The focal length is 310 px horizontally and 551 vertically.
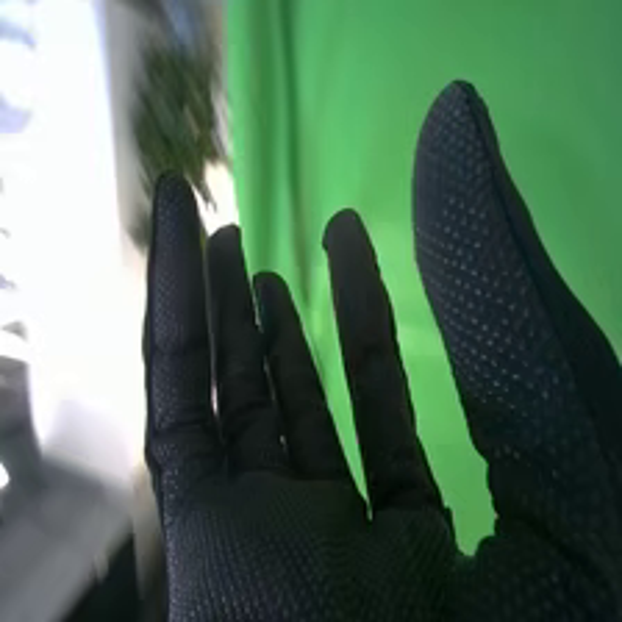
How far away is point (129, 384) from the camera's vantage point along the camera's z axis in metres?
2.60

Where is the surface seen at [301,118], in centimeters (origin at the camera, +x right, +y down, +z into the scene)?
(-4.8, -39.9, 116.7)

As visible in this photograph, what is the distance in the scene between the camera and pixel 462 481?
1.19m

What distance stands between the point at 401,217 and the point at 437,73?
0.973 ft

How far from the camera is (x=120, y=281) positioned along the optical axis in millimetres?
2481

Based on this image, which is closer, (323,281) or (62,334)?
(323,281)

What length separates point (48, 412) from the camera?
2.82 m

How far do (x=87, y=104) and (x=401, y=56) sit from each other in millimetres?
2395

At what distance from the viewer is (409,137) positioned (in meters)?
1.10

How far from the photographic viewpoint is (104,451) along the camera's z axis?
2732 millimetres

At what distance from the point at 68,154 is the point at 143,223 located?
0.59 metres

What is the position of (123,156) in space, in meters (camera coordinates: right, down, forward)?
(-1.485, -0.666, 2.428)

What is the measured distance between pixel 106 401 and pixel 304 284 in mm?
2296

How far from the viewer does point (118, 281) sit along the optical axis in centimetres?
248.2

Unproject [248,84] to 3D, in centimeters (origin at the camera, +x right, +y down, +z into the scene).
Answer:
(-24.5, -47.2, 117.1)

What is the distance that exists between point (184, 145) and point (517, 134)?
243.8 cm

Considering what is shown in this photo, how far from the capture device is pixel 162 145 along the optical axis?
2.67 m

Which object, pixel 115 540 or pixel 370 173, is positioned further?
pixel 115 540

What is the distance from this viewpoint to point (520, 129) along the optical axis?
1.03 meters

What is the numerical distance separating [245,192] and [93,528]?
2519mm

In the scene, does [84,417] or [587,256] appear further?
[84,417]
